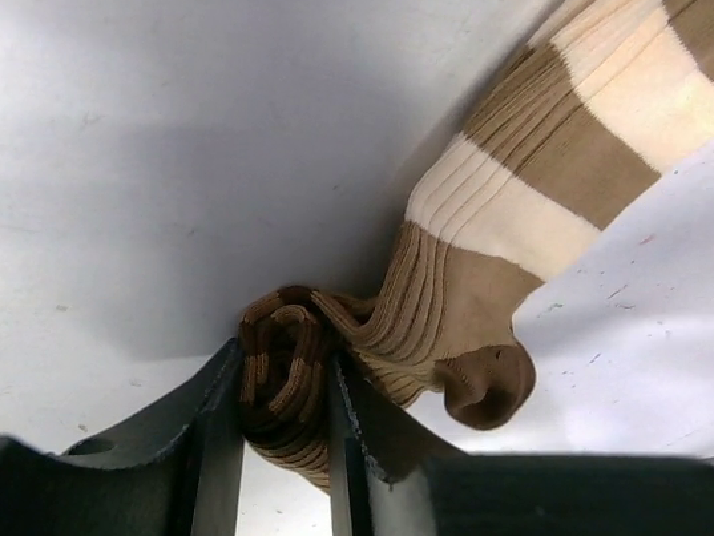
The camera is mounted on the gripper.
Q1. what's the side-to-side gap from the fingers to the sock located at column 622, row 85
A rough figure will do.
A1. For the sock located at column 622, row 85: 8 cm right.

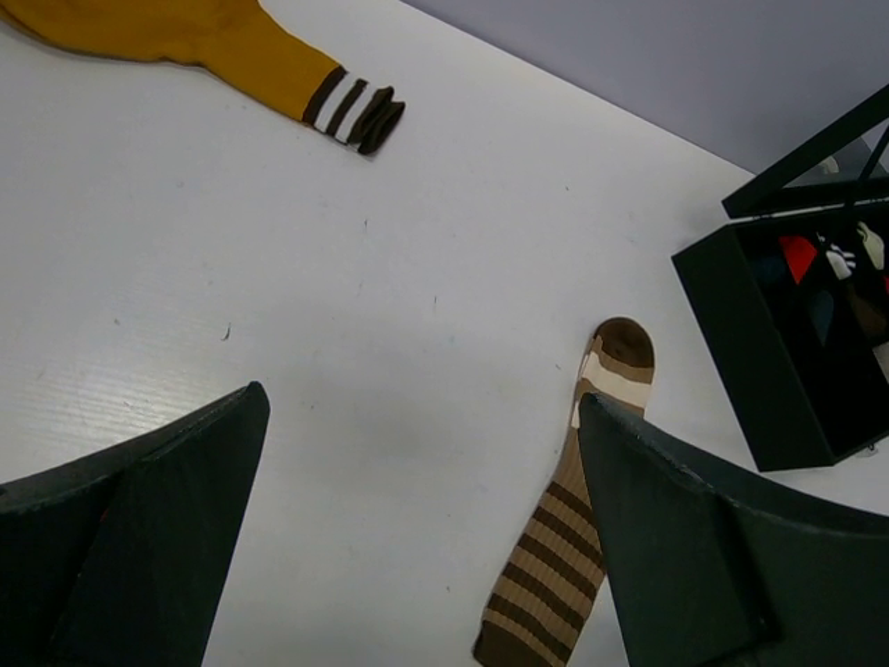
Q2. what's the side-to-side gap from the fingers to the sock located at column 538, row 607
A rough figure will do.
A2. For the sock located at column 538, row 607: 8 cm right.

